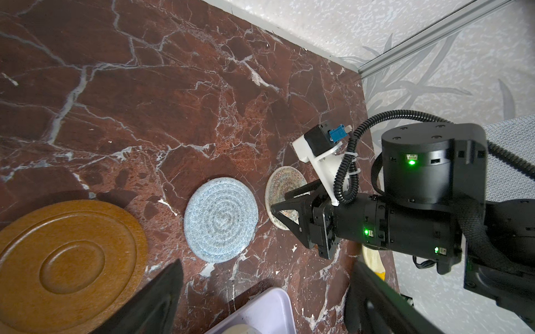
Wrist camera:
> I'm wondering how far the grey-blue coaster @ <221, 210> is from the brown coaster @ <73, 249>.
14.4 centimetres
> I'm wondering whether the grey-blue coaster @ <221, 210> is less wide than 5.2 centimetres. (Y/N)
N
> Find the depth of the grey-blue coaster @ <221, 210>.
25.8 centimetres
